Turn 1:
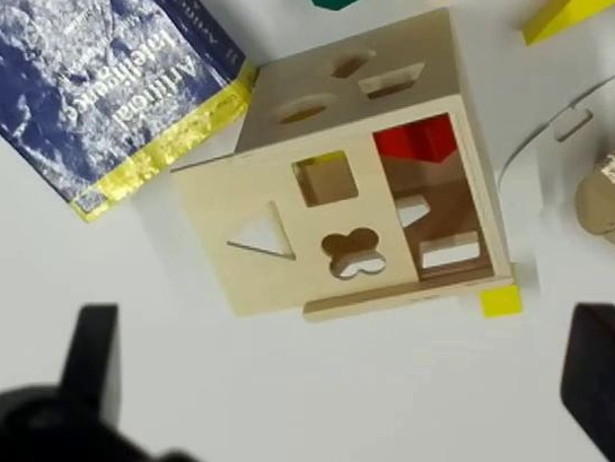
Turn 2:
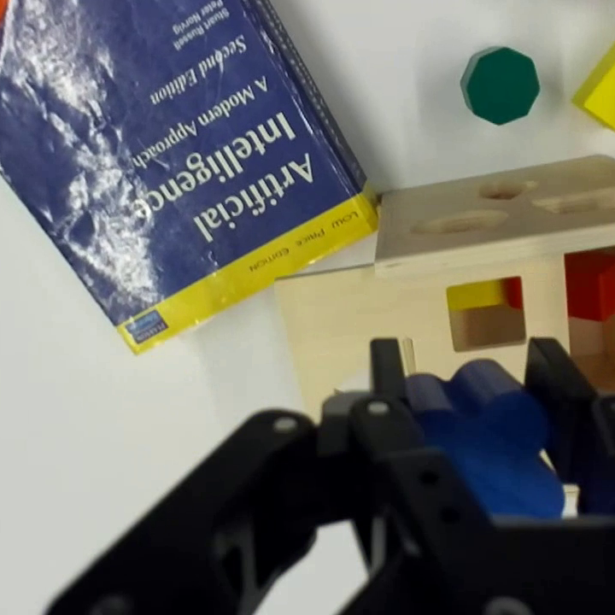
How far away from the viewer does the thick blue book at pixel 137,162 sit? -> 36.7 centimeters
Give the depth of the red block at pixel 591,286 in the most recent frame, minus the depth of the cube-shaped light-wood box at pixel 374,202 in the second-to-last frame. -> -18.2 centimeters
